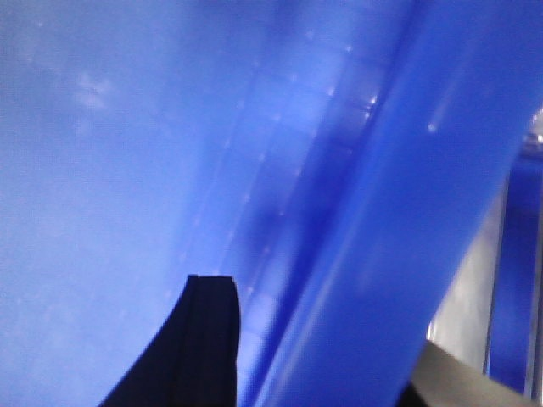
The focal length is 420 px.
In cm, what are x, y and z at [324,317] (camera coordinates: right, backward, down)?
(0.9, -7.4, 2.2)

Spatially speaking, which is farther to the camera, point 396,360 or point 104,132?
point 104,132

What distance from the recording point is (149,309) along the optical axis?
0.232 metres

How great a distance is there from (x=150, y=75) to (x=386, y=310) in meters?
0.201

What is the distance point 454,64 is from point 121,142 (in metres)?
0.196

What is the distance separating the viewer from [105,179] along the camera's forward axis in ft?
0.761

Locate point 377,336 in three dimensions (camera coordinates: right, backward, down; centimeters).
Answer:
(1.8, -7.2, 2.5)

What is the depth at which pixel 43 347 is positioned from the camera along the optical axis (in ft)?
0.789

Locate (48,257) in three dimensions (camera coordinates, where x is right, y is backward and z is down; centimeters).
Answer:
(-12.8, -24.2, 3.9)

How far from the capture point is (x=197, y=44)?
0.229m

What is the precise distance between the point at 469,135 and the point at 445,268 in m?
0.023

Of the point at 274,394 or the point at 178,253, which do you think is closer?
the point at 274,394

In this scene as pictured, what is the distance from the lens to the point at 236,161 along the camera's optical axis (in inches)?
8.75

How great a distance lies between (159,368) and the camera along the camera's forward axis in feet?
0.244

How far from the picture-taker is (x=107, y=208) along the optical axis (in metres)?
0.233

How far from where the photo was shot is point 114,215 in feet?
0.761

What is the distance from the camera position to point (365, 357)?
0.235ft

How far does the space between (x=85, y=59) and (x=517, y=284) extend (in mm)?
276

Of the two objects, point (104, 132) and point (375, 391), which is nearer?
point (375, 391)

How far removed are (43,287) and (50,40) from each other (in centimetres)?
14.1
